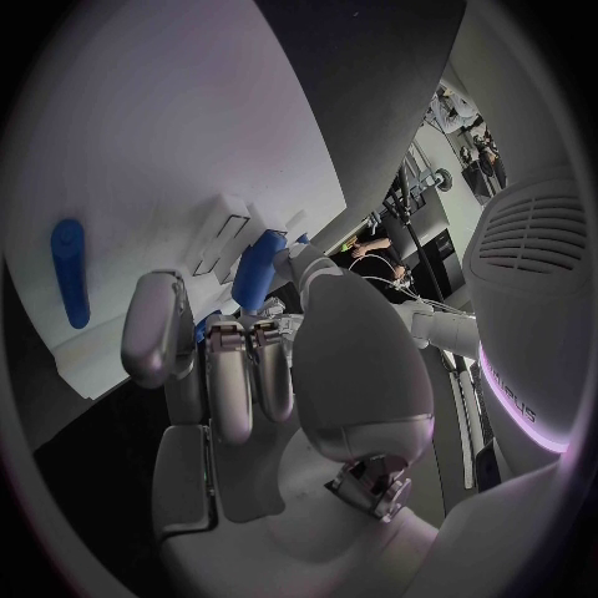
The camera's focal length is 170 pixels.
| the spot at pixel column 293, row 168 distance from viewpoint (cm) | 11.0 |
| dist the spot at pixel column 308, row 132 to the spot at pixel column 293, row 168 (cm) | 2.8 |
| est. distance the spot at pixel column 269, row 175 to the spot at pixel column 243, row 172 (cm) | 2.3 |
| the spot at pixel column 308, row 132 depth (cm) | 8.5 |
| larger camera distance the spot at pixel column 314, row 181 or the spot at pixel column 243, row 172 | spot at pixel column 314, row 181 |
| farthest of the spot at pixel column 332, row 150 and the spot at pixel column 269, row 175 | spot at pixel column 332, row 150 |
